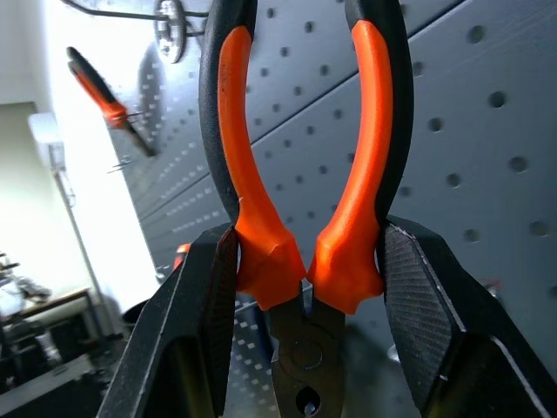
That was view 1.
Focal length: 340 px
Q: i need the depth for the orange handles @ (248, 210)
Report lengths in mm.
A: 87 mm
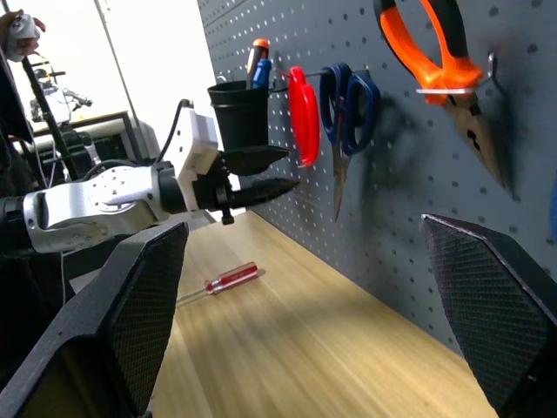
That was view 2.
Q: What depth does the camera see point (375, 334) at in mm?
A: 396 mm
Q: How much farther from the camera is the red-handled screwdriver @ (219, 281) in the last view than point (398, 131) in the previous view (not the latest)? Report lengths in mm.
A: 475 mm
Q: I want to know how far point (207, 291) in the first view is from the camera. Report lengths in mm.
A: 67 mm
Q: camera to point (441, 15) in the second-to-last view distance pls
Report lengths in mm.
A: 138 mm
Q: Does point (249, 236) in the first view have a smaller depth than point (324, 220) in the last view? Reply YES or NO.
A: YES
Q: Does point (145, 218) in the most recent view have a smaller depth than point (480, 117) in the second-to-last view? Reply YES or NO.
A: NO
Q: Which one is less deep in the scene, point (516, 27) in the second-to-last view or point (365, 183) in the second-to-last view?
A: Point (365, 183) in the second-to-last view
